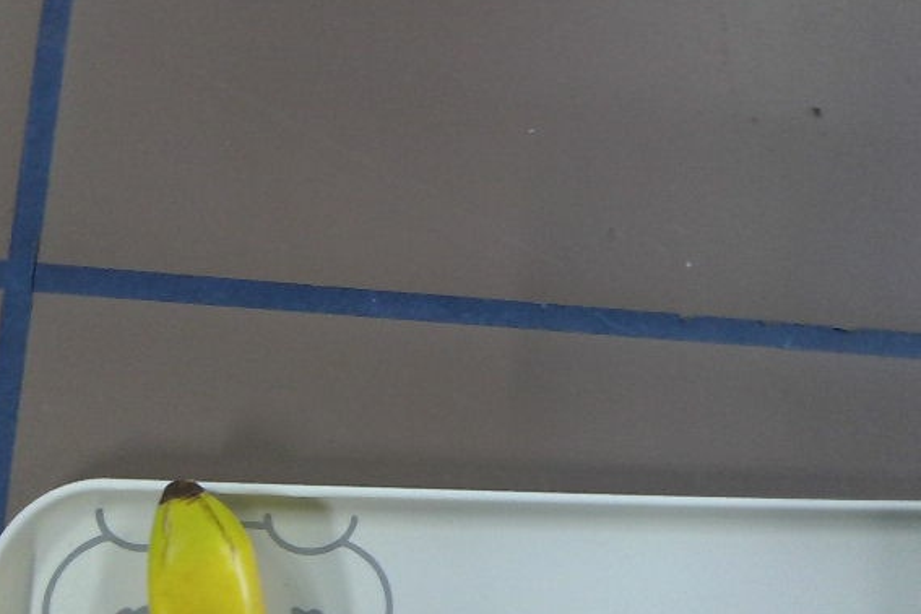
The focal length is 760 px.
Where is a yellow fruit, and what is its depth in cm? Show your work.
Location: (203, 580)
Opposite edges: (150, 591), (258, 576)
Apparent size = √((258 - 150)² + (591 - 576)²) = 109 px
Real size ≈ 3.0 cm
Depth = focal length × real size / apparent size = 760 × 3.0 / 109 = 20.9 cm
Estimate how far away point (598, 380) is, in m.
0.272
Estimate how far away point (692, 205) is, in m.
0.282
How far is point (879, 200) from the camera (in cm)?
29.0
